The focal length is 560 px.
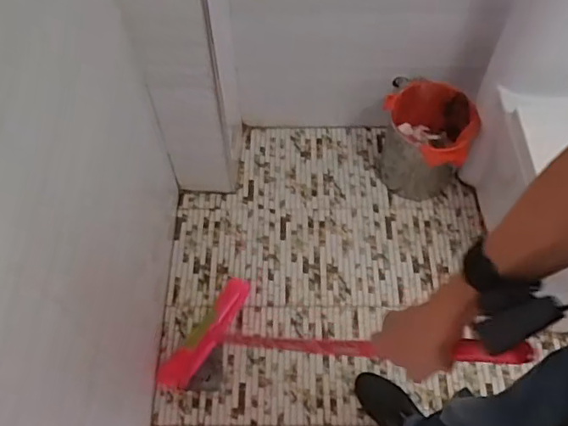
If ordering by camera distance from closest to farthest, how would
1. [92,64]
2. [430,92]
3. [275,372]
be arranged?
[92,64] → [275,372] → [430,92]

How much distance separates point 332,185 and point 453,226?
0.370 meters

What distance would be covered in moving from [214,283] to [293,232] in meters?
0.267

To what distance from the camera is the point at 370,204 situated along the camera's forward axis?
5.329 feet

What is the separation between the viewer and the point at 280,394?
4.437 ft

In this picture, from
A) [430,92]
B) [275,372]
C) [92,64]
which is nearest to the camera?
[92,64]

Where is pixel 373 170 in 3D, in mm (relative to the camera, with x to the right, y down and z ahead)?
(270, -129, 1674)

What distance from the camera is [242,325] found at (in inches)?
57.67

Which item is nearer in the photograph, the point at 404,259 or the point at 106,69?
the point at 106,69

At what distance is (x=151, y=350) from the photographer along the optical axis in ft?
4.587

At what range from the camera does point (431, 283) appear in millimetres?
1503

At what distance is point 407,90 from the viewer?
1516 millimetres

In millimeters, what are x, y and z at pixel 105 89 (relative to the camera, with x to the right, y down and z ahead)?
(-421, -291, 1308)

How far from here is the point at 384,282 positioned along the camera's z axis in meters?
1.510

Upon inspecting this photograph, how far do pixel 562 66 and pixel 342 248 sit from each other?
701 mm

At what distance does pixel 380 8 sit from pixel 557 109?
0.506 m

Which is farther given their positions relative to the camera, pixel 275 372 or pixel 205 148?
pixel 205 148

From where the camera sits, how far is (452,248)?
61.31 inches

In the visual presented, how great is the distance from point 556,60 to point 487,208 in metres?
0.504

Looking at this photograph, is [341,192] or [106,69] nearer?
[106,69]

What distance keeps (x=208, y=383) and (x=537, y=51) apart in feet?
3.573

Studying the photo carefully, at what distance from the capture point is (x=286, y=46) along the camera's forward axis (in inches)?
59.94

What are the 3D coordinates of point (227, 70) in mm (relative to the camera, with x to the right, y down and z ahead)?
(-161, -406, 1585)
